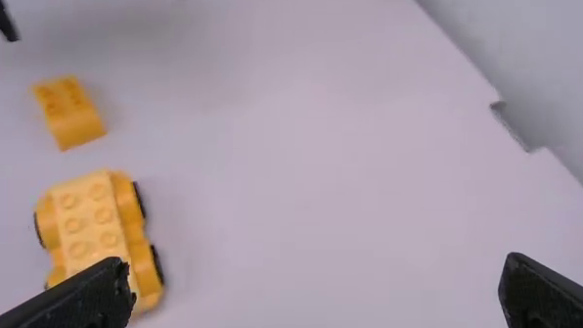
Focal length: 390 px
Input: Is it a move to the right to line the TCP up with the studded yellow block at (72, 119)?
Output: nope
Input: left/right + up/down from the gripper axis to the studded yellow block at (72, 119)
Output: It's 0.179 metres left and 0.039 metres down in the gripper's frame.
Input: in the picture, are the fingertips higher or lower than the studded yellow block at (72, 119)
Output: The fingertips are lower in the picture.
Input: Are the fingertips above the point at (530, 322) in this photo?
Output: Yep.
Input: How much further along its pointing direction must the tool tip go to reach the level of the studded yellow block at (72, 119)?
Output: It's 0.188 metres.
